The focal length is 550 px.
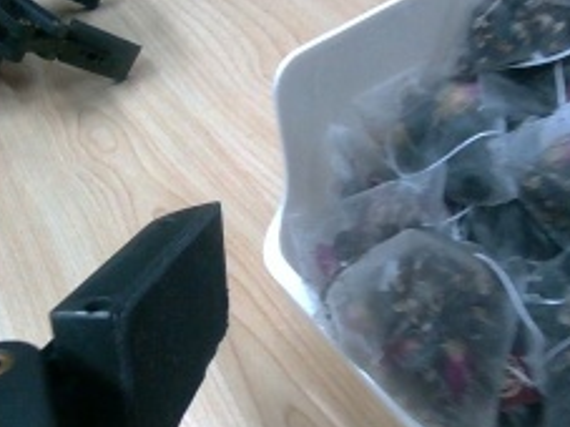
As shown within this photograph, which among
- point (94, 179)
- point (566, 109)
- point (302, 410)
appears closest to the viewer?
point (566, 109)

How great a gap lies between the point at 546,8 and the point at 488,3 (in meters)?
0.017

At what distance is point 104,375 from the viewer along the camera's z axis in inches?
2.73

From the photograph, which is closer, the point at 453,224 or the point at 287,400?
the point at 453,224

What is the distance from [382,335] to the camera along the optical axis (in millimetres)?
129

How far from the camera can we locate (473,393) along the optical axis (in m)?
0.117

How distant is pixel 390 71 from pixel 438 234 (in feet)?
0.195

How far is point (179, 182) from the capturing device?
280 mm

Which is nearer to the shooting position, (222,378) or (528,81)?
(528,81)

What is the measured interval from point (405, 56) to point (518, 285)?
3.02 inches

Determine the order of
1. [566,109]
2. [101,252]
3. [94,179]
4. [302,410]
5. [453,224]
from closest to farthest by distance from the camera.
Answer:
[566,109]
[453,224]
[302,410]
[101,252]
[94,179]

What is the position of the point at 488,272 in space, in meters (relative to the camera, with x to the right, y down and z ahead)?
(0.047, 0.014, 0.119)

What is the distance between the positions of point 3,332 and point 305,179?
15.0 cm

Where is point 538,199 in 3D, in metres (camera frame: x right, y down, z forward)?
(0.070, -0.004, 0.142)

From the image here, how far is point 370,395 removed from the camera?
0.196m

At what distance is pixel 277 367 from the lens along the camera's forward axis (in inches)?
8.24

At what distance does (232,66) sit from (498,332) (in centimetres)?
25.8

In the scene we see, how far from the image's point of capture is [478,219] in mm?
159

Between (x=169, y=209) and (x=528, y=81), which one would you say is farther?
(x=169, y=209)

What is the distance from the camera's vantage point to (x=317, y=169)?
168mm

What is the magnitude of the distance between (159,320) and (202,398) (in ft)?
0.466

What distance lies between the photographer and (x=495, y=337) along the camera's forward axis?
0.384 ft

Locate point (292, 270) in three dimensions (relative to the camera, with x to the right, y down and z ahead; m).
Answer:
(0.003, 0.017, 0.167)
